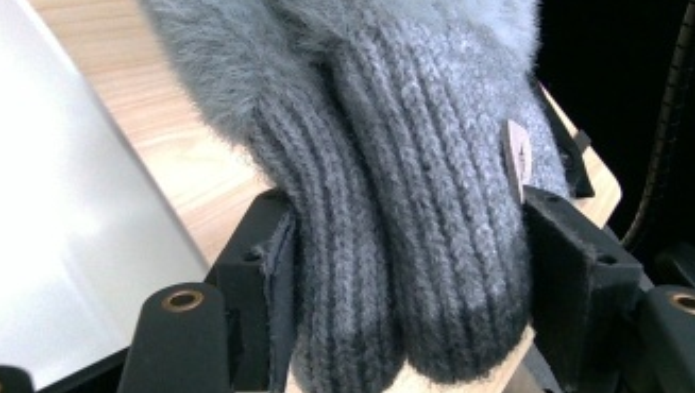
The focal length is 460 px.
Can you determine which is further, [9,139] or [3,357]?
[9,139]

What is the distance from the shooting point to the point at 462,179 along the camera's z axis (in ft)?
0.261

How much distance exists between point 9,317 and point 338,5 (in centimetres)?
20.7

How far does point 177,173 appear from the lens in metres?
0.274

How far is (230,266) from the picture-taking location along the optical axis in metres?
0.070

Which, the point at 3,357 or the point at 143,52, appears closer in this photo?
the point at 3,357

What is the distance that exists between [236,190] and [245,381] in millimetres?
223

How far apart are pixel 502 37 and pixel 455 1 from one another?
0.014 m

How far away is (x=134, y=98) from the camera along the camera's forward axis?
0.928 ft

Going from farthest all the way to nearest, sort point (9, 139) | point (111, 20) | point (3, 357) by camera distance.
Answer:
point (111, 20) → point (9, 139) → point (3, 357)

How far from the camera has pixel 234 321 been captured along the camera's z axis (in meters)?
0.070

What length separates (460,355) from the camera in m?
0.081

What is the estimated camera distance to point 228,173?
11.48 inches

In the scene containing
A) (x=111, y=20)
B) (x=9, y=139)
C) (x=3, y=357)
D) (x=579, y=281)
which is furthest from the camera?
(x=111, y=20)

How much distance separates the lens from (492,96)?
0.086 meters

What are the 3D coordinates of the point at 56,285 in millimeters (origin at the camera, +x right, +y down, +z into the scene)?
(-135, 41, 218)

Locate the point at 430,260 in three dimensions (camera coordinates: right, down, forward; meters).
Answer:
(0.014, 0.011, 0.080)

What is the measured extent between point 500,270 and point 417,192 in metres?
0.020

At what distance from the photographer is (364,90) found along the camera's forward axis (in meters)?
0.082

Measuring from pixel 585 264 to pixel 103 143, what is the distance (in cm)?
26.1

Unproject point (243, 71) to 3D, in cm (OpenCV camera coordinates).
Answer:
(-1.9, -2.4, 8.7)

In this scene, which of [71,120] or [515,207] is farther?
[71,120]
